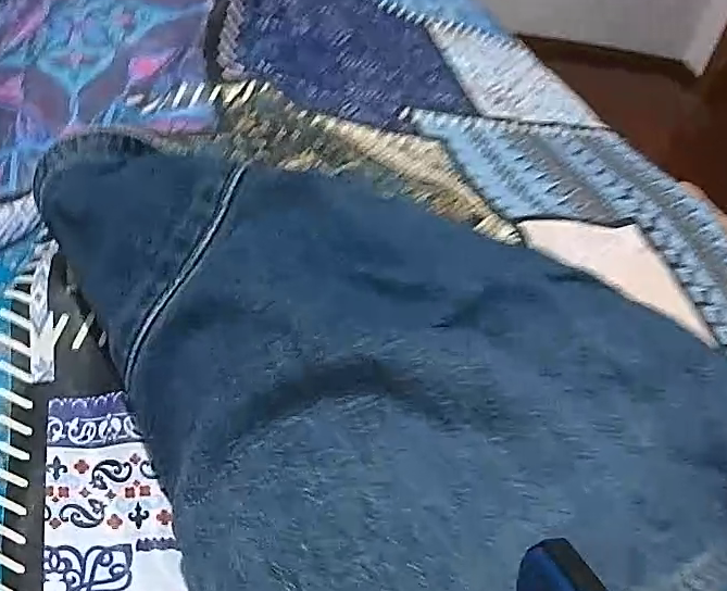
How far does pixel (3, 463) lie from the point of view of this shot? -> 189 mm
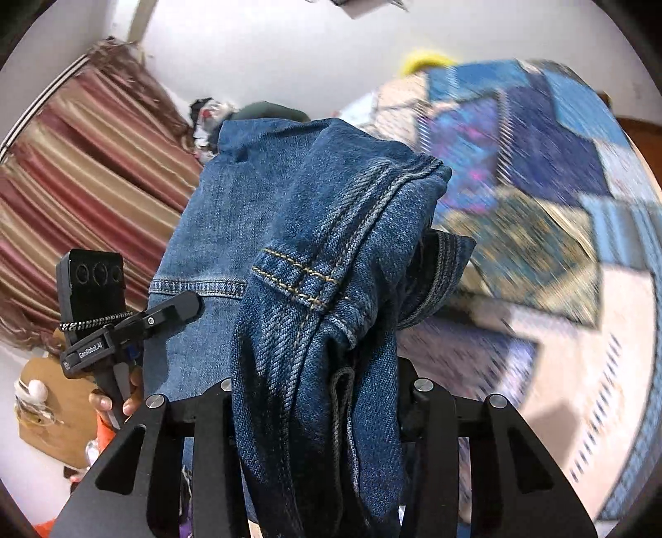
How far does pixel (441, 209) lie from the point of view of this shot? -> 350 mm
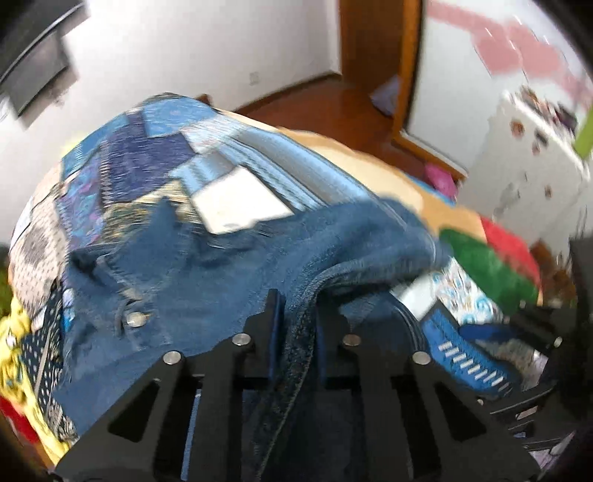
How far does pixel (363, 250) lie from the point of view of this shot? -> 160 mm
